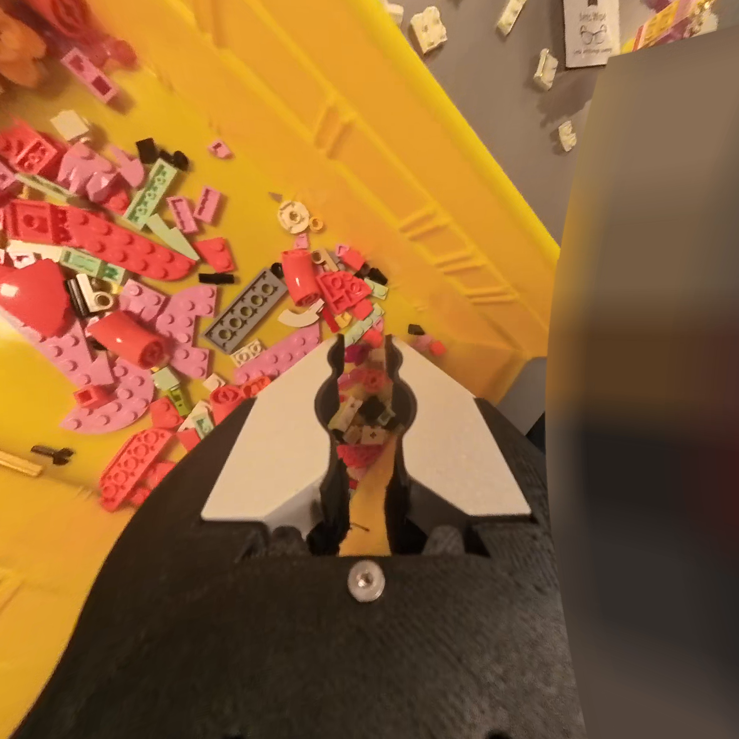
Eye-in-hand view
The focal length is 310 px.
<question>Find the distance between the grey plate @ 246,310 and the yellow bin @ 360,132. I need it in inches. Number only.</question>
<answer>3.9</answer>
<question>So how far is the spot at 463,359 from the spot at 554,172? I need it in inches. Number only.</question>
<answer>6.0</answer>
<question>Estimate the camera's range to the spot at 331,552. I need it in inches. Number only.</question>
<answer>7.4</answer>
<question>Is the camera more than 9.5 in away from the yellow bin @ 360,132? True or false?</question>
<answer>False.</answer>
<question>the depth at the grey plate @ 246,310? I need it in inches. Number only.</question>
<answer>6.4</answer>
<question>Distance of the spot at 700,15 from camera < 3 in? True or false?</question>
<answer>False.</answer>
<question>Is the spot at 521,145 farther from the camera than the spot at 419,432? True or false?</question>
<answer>True.</answer>
